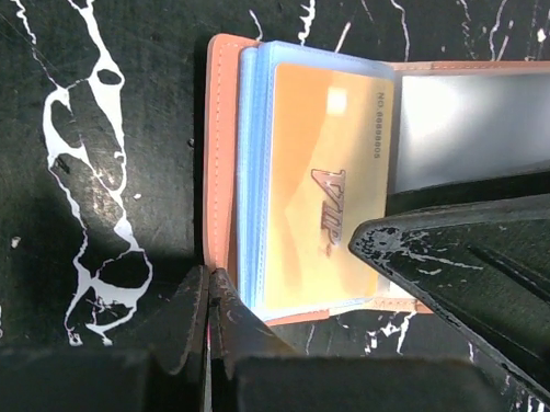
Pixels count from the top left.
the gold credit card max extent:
9cm
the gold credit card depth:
15cm
